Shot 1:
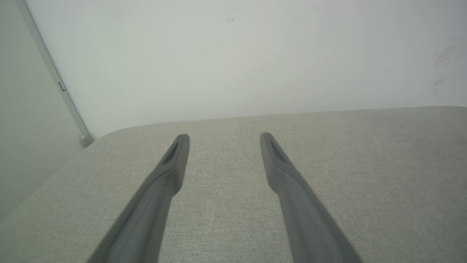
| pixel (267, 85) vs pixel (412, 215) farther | pixel (267, 85) |
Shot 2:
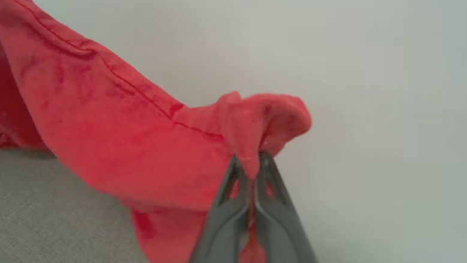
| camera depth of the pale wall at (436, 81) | 25.4 cm |
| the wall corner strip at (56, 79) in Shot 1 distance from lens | 65.6 cm |
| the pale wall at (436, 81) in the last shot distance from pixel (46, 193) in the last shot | 37.5 cm |
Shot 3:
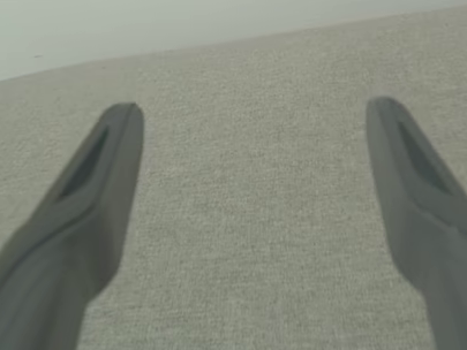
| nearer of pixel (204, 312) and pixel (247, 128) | pixel (204, 312) |
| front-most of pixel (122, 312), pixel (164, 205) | pixel (122, 312) |
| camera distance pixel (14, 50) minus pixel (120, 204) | 66.9 cm |
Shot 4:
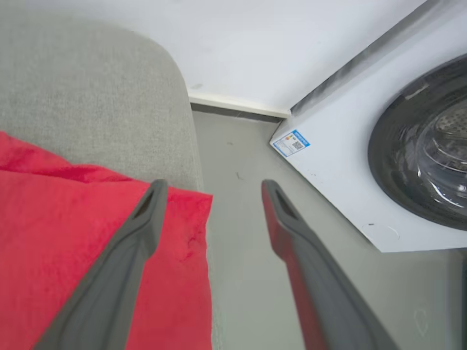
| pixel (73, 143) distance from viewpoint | 19.2 cm |
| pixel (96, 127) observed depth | 20.8 cm |
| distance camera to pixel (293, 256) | 7.8 cm |
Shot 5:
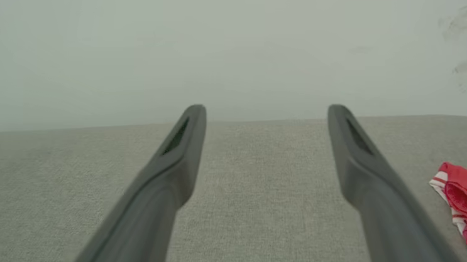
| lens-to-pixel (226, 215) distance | 31.4 cm |
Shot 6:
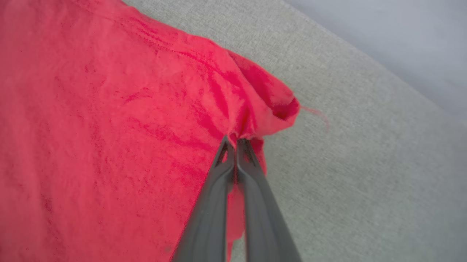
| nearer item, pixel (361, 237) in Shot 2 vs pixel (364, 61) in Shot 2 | pixel (364, 61) in Shot 2 |
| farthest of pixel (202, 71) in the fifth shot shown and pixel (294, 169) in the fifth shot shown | pixel (202, 71) in the fifth shot shown |
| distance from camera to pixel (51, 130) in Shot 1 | 63.3 cm |
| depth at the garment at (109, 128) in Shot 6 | 14.9 cm |
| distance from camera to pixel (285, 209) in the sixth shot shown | 15.0 cm |
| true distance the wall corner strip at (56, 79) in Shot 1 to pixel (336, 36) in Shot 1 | 102.8 cm |
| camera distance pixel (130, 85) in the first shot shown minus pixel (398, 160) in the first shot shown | 39.2 cm |
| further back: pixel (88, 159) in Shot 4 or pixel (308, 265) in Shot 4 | pixel (88, 159) in Shot 4 |
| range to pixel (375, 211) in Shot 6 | 15.6 cm |
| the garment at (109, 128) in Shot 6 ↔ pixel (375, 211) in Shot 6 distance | 24.5 cm |
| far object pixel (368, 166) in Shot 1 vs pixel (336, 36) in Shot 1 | pixel (336, 36) in Shot 1 |
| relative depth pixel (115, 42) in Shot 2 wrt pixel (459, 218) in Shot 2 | 11.4 cm |
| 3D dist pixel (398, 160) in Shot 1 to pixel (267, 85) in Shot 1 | 44.8 cm |
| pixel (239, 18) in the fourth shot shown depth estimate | 48.1 cm |
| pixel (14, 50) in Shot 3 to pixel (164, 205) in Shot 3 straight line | 54.4 cm |
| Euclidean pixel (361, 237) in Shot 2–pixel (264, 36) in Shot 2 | 28.7 cm |
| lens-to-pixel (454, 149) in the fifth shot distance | 37.5 cm |
